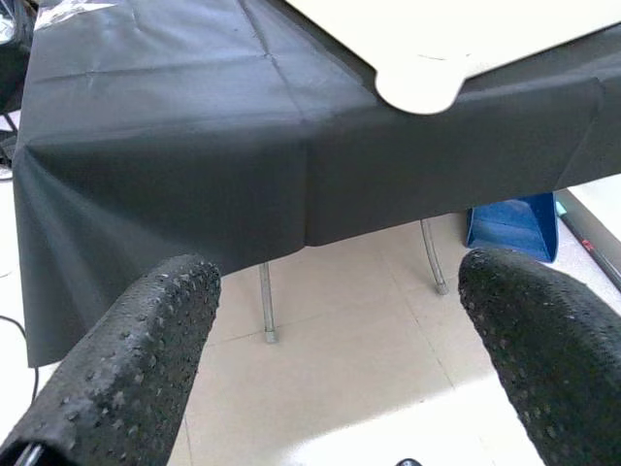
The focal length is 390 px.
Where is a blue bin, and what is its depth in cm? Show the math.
Pixel: (513, 223)
Opposite edges: (468, 228), (557, 228)
Span in the image = 557 - 468 = 89 px
True span ≈ 23.6 cm
Distance = focal length * true span / span in the image = 390 * 23.6 / 89 = 103.4 cm
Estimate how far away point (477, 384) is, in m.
0.859
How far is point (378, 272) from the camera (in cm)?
98.2
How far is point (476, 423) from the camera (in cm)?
81.2
